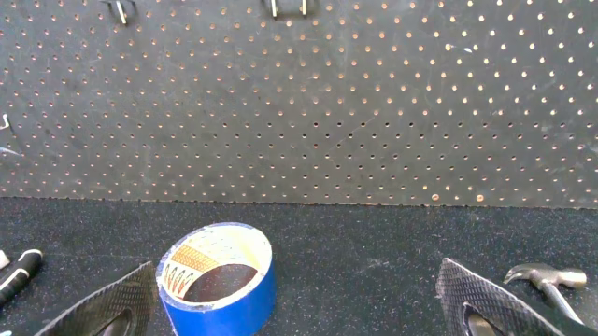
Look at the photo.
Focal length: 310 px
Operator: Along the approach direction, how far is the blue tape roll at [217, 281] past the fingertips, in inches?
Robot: The forward offset of the blue tape roll at [217, 281] from the gripper's fingertips along the approach axis is 5.1 in.
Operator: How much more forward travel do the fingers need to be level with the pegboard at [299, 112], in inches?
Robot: Looking down the gripper's axis, the fingertips are behind the pegboard at [299, 112] by 10.0 in.
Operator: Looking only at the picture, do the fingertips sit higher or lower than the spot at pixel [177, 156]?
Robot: The fingertips are lower in the picture.
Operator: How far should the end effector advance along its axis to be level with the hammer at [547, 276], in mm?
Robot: The hammer at [547, 276] lies ahead of the gripper tips, along the gripper axis, by 118 mm.
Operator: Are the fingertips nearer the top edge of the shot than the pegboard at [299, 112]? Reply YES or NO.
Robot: NO.
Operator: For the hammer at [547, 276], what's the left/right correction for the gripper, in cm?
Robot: Relative to the jaws, the side-to-side position of the hammer at [547, 276] is 21.3 cm to the right.
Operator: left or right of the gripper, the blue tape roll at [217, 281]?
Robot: Relative to the gripper, the blue tape roll at [217, 281] is on the left.
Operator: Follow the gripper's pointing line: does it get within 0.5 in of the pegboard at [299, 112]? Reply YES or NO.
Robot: NO.
